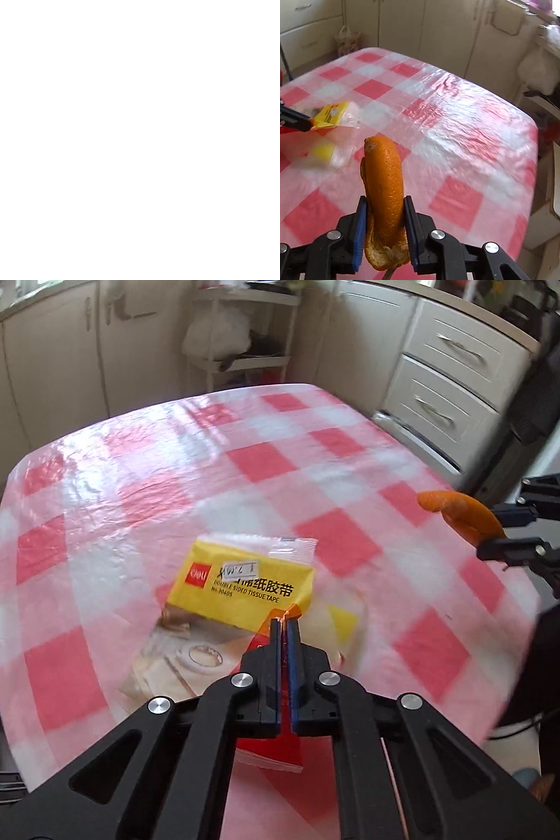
(1) The curled orange peel @ (386, 173) is how far from the wrapper @ (331, 114), in cm? Round it. Digits only.
Solution: 16
(2) How far away does the wrapper @ (331, 114) sit from the point where this was shot, in cm? Round it. Digits only.
Solution: 21
(3) camera to the table @ (443, 127) distance pls
I need it in cm. Round it. Digits only.
Solution: 27
(4) How much deeper does pixel (473, 99) sit in the image than the curled orange peel @ (386, 173), in cm? Round it. Digits only.
Solution: 26
(5) Say how far pixel (383, 92) is from the table @ (443, 127). I need it in cm. Round it. Digits only.
Solution: 13
(6) Could you estimate how far pixel (450, 137) is from the camera, in cm? Round it. Digits only.
Solution: 26
(7) please estimate depth for pixel (426, 47)
I need it in cm. Round it. Digits only.
Solution: 113
(8) depth from camera for pixel (383, 92)
I need it in cm. Round it. Digits only.
Solution: 31
